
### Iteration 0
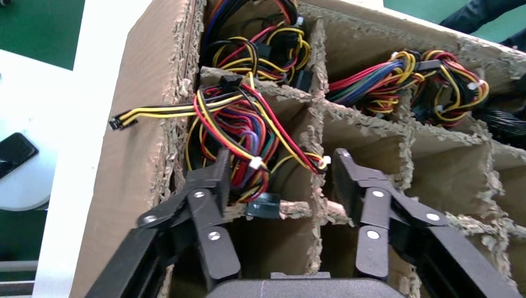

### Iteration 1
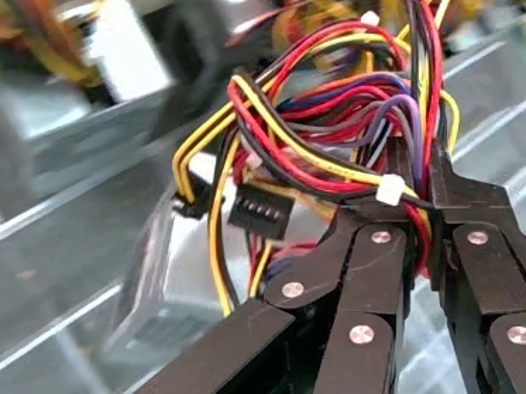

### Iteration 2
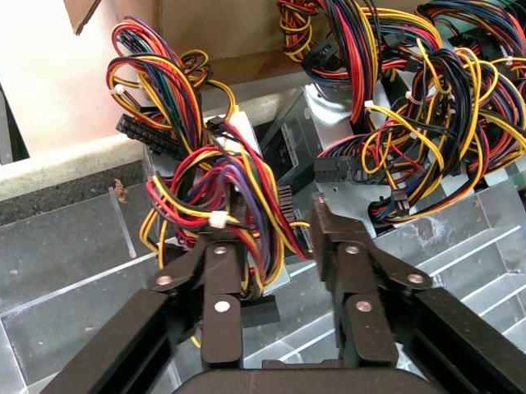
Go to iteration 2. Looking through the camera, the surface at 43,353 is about 13.6 inches away.
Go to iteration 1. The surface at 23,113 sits 14.8 inches from the camera.
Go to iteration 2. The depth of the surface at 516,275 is 20.8 inches.
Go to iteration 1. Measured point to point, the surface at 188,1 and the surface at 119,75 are 4.0 inches apart.
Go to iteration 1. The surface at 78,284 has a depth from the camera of 19.9 inches.
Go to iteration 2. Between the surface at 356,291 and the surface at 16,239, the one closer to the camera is the surface at 356,291.
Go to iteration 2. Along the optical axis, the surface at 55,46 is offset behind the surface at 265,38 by 3.3 inches.
